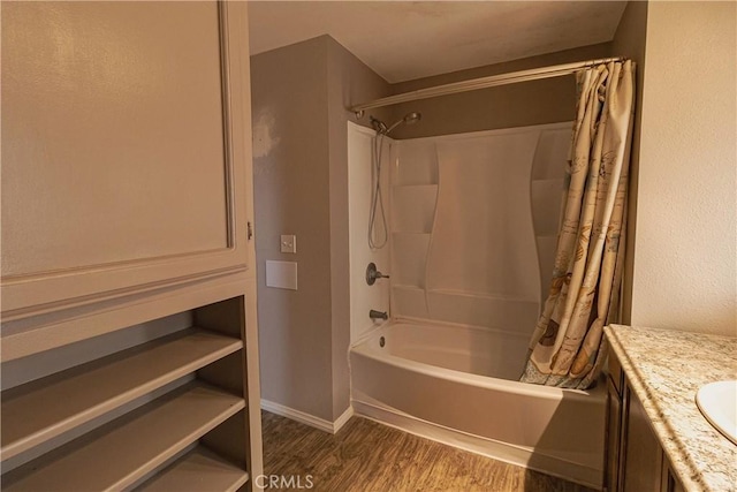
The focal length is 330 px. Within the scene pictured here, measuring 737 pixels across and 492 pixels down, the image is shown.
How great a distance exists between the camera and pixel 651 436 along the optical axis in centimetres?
91

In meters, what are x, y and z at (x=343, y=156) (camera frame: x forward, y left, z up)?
(2.16, 0.16, 0.59)

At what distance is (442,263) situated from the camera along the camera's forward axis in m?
2.70

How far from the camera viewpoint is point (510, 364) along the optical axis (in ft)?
7.98

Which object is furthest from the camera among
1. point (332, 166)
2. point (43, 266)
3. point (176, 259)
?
point (332, 166)

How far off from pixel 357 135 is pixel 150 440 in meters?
1.99

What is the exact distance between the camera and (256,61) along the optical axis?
7.25 ft

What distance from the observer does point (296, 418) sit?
2244 millimetres

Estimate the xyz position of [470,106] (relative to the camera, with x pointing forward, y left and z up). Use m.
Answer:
(2.54, -0.79, 1.08)

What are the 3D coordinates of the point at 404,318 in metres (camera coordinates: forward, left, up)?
(2.84, -0.31, -0.63)

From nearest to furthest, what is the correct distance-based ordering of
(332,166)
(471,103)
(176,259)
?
(176,259), (332,166), (471,103)

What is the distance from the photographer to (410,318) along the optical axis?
283 centimetres

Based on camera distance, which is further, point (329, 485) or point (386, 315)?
point (386, 315)

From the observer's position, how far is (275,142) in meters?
2.17

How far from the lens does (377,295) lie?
2.66 metres

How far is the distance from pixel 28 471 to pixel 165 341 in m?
0.38

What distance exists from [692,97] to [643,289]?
31.5 inches

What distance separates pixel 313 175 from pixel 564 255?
1498 millimetres

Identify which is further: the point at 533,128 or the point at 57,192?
the point at 533,128

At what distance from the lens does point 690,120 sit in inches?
52.0

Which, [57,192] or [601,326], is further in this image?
[601,326]

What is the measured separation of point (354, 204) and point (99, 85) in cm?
170

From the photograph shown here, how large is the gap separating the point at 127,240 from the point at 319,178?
1404mm
